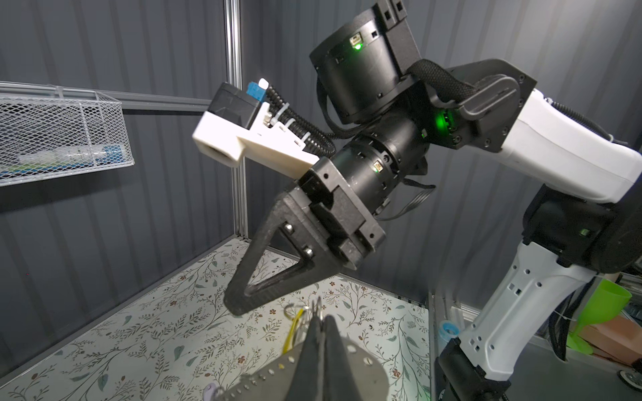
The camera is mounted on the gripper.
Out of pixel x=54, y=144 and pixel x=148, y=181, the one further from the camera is pixel x=148, y=181.
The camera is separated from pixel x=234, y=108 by 158 mm.
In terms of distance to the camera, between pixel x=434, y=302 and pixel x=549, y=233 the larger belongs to pixel x=434, y=302.
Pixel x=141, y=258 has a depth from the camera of 611 mm.
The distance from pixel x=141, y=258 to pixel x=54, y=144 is 354 mm.
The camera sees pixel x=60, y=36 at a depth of 398 mm.
